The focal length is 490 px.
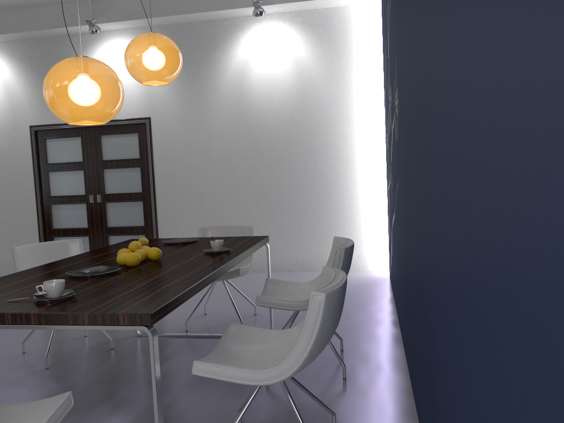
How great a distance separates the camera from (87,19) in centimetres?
569

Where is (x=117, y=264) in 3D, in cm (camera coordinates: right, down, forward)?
(-92, 30, 273)

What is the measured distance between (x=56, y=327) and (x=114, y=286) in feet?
1.37

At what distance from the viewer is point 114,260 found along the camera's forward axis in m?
2.87

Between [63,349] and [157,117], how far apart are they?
3.47m

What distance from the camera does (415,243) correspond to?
2279mm

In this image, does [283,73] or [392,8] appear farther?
[283,73]

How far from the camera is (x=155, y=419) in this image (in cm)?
173

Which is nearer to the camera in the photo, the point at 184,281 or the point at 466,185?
the point at 466,185

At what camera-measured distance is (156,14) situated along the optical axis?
19.4 feet

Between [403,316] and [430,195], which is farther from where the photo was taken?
[403,316]

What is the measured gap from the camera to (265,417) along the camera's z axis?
2.51 meters

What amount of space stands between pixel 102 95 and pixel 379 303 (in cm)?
322

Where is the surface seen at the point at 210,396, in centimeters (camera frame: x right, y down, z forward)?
(-41, 105, 279)

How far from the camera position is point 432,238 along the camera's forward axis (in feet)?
5.38

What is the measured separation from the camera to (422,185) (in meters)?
1.87

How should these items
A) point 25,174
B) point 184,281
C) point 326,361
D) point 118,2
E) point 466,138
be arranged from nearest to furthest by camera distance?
point 466,138 < point 184,281 < point 326,361 < point 118,2 < point 25,174

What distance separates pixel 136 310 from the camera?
1.74 metres

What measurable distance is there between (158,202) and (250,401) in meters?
4.69

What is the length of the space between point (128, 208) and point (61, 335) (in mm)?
2737

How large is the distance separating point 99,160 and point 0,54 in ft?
6.62

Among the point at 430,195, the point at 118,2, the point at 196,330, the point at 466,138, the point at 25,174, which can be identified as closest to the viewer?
the point at 466,138

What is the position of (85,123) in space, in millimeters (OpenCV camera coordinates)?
(-976, -435, 2421)
